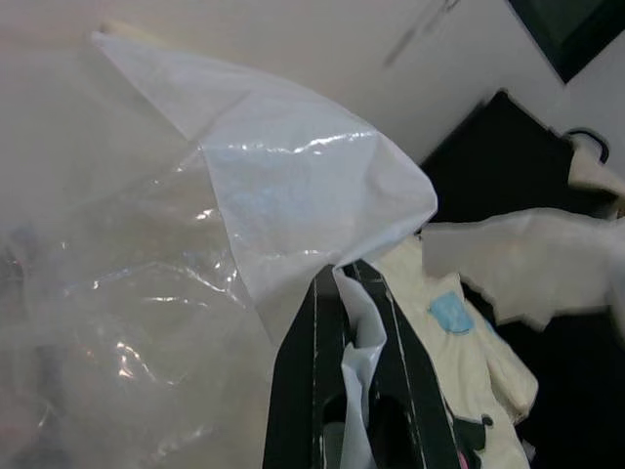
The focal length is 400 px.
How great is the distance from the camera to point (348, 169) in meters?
0.124

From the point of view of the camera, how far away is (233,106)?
13.1 cm

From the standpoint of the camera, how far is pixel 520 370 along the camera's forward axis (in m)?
0.795

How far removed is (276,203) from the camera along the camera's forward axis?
4.71 inches

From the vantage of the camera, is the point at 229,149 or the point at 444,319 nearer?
the point at 229,149

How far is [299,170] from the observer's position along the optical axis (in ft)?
0.395

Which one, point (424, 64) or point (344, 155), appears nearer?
point (344, 155)

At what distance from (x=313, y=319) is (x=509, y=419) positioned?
30.28 inches

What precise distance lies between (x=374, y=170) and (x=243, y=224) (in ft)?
0.145

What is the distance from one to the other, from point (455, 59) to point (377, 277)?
981 mm

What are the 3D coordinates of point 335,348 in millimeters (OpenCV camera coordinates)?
(4, 21, 72)

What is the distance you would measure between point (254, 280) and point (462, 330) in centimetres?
76.3

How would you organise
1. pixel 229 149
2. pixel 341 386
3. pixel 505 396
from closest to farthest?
pixel 341 386, pixel 229 149, pixel 505 396

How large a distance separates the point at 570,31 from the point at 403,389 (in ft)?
4.193

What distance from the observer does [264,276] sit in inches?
4.58

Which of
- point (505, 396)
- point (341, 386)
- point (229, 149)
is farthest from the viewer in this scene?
point (505, 396)

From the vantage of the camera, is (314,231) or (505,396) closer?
(314,231)

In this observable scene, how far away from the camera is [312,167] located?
0.397ft

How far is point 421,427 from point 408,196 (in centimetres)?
7.8

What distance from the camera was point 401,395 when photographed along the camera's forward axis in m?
0.065

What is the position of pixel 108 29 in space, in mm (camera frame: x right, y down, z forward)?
(-311, -305, 601)

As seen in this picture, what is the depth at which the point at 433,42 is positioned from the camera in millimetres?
873

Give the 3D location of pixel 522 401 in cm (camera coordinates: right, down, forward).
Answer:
(39.0, 31.7, 74.5)
